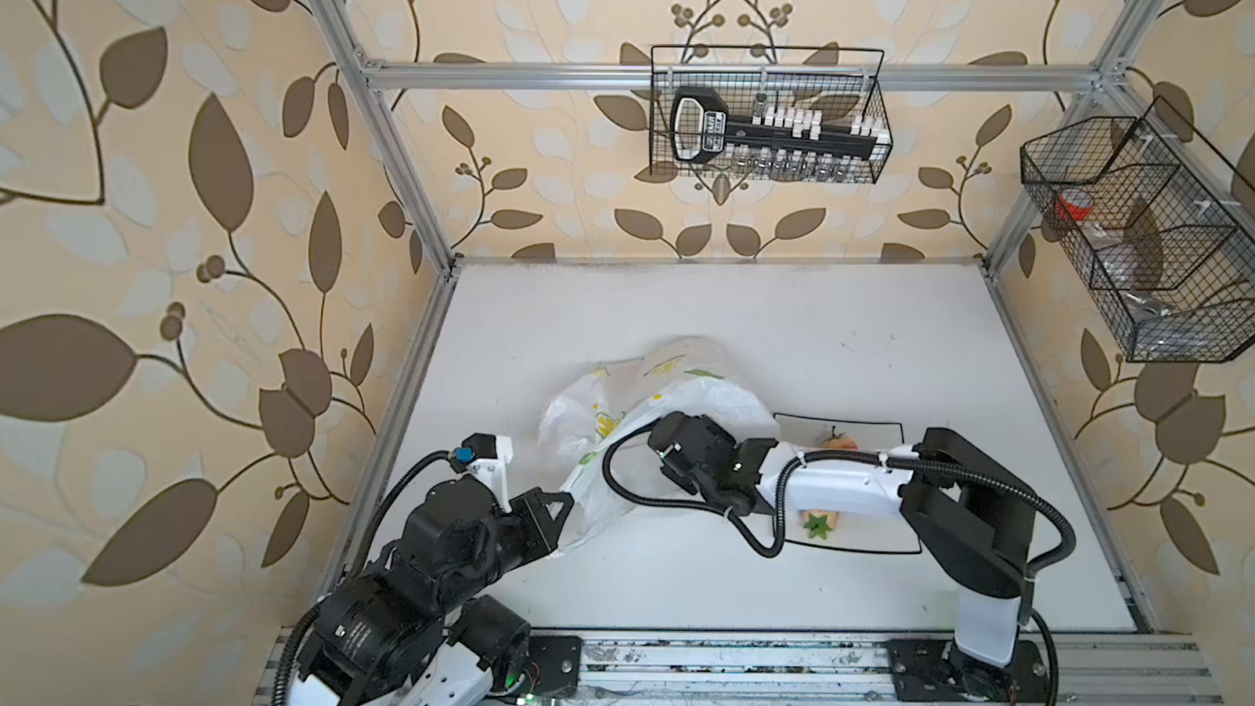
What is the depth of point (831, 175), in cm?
90.8
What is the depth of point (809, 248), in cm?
124.3
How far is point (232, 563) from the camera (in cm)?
71.3
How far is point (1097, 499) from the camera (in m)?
0.950
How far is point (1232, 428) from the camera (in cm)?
72.7
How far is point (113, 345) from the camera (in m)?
0.560
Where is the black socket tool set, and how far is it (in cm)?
(702, 131), 86.3 cm
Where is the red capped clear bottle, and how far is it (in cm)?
(1077, 204), 89.5 cm
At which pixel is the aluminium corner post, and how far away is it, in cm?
(1016, 226), 117.2 cm
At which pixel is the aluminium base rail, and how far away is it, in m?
(622, 693), 0.740 m
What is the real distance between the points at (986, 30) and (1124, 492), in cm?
74.6
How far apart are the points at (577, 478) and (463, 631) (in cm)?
20.6
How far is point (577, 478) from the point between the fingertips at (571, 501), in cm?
2.8
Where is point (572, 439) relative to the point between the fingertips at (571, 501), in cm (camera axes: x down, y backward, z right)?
-5.4, -10.3, -1.9
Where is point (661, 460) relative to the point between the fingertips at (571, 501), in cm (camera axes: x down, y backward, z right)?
-5.1, 0.3, 10.8
